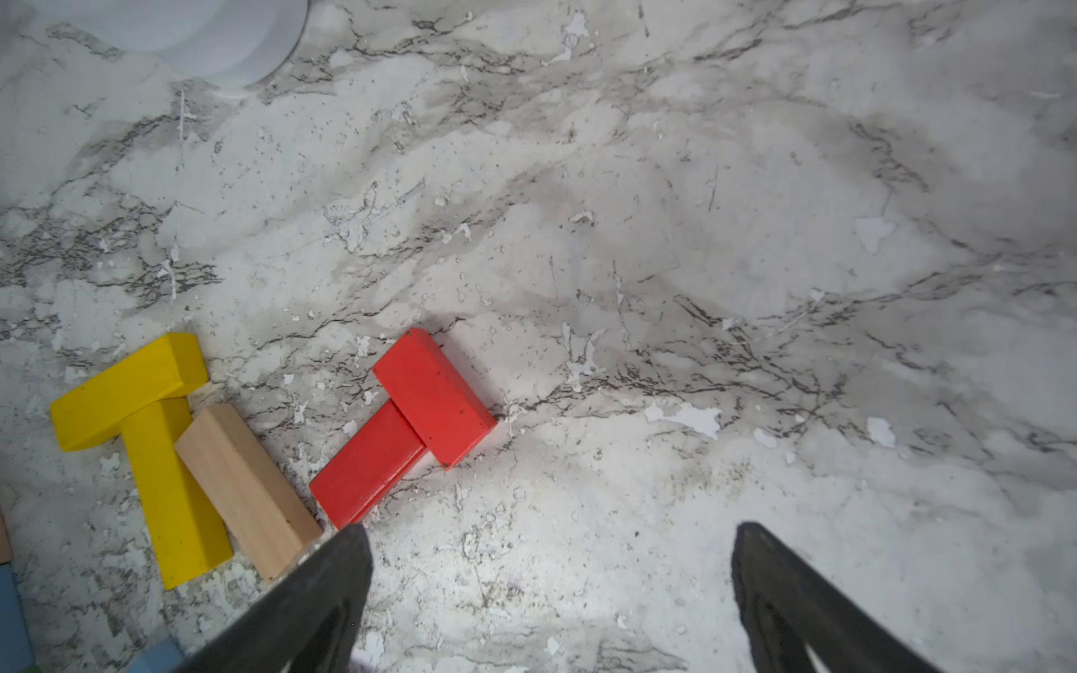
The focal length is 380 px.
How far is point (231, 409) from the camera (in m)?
0.211
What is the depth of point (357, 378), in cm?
20.5
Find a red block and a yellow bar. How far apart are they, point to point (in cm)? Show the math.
Red block: at (428, 388), depth: about 18.1 cm
Yellow bar: at (185, 524), depth: about 20.2 cm
Difference in the image plane: about 15.4 cm
Depth difference = 20.2 - 18.1 = 2.1 cm
Straight-line distance = sqrt(difference in the image plane^2 + depth difference^2) = sqrt(15.4^2 + 2.1^2) = 15.5 cm
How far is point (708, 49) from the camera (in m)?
0.181
